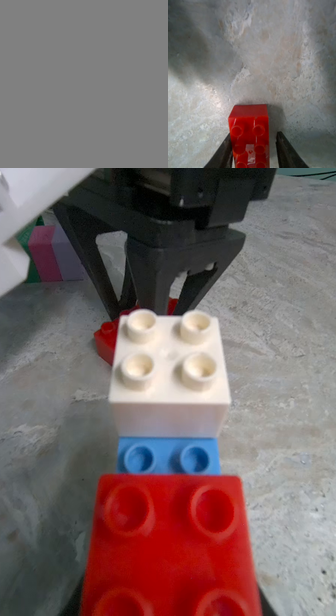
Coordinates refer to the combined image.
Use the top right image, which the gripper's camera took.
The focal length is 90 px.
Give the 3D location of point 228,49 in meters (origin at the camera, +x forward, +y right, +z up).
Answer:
(0.083, -0.021, 0.028)

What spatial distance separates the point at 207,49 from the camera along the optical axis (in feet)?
0.276

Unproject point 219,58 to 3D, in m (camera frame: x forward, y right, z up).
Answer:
(0.085, -0.029, 0.021)

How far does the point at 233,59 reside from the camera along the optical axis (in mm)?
84

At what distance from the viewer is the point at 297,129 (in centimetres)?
9.5

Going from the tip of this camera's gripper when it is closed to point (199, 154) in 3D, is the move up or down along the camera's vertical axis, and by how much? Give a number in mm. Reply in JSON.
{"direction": "down", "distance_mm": 26}

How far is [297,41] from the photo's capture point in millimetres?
79

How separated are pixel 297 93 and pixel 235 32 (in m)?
0.075

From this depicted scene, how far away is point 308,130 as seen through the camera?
0.095m

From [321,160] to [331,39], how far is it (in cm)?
11.6

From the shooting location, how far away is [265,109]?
0.081 metres

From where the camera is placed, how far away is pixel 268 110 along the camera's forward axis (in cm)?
9.2

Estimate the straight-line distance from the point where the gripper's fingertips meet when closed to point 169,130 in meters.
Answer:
0.093

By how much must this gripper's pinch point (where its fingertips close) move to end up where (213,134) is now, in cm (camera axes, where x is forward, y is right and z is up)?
(0.6, -4.3, 0.0)

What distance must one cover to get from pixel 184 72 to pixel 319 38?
0.122 m

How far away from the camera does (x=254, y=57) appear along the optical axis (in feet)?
0.270

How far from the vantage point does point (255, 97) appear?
90 millimetres

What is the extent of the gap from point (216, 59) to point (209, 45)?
0.041 feet

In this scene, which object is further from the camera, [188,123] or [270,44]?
[188,123]

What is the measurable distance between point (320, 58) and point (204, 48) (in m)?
0.102

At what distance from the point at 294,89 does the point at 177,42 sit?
111 millimetres

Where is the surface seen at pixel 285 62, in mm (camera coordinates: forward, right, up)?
(83, 30, 18)

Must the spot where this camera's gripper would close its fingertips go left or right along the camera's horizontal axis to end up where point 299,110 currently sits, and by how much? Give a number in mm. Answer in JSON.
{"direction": "right", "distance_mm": 44}

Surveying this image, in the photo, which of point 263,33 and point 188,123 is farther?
point 188,123
